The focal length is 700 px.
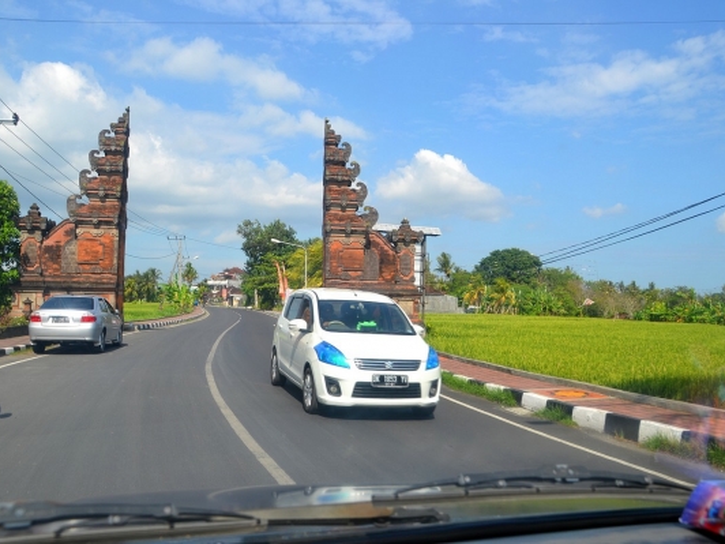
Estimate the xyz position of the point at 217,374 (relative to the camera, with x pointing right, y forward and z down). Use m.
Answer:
(-2.81, 13.73, 1.98)

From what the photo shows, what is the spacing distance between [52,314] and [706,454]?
15210 millimetres

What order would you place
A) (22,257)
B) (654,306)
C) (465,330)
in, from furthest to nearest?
(654,306) > (465,330) > (22,257)

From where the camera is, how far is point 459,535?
9.34 ft

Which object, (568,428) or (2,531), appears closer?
(2,531)

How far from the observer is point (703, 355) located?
19.0 m

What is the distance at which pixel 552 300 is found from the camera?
2780 inches

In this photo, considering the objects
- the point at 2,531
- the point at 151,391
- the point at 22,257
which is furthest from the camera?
the point at 22,257

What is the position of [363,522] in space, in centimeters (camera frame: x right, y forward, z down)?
(0, 291, 104)

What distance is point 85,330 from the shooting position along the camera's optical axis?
58.3ft

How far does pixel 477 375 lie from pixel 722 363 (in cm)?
600

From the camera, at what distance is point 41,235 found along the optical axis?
93.3 feet

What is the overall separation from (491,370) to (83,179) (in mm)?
20568

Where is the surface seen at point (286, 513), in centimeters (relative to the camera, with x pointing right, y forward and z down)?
(-33, 305, 104)

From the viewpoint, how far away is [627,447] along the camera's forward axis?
329 inches

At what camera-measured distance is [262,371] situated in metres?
14.6

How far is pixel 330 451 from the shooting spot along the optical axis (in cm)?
721

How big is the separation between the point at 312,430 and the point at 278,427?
420 millimetres

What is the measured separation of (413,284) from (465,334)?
10.3ft

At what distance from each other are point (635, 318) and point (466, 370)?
5684 centimetres

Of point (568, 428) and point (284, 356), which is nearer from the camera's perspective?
point (568, 428)

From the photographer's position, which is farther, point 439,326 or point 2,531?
point 439,326

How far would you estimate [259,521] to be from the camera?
114 inches
